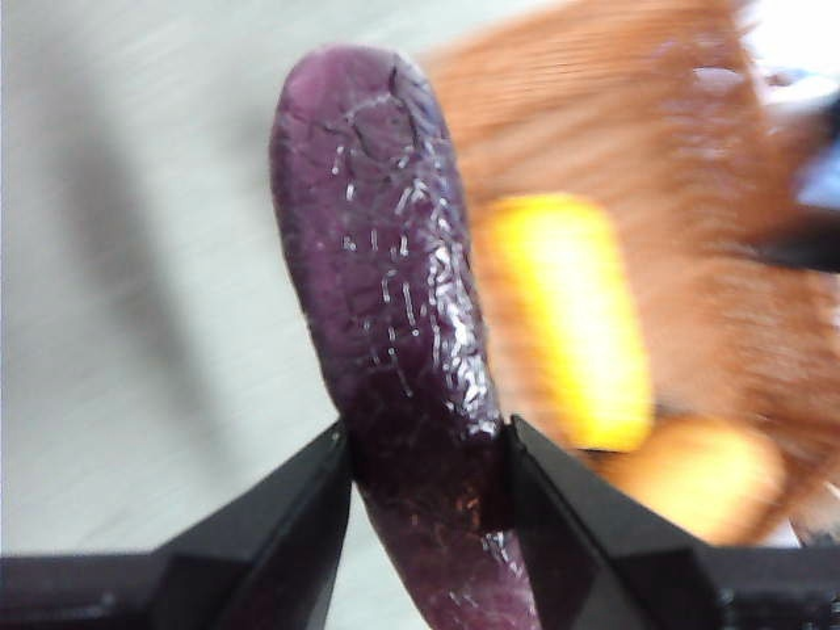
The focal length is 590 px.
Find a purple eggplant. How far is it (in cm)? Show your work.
Location: (365, 183)
Endpoints: (319, 357), (483, 328)
Apparent span = √((483 − 319)² + (357 − 328)²) = 167 px
Real span ≈ 3.5 cm
Depth = focal length × real span / apparent span = 590 × 3.5 / 167 = 12.4 cm
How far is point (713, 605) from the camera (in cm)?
6.9
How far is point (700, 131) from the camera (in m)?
0.362
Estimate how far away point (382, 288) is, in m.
0.118
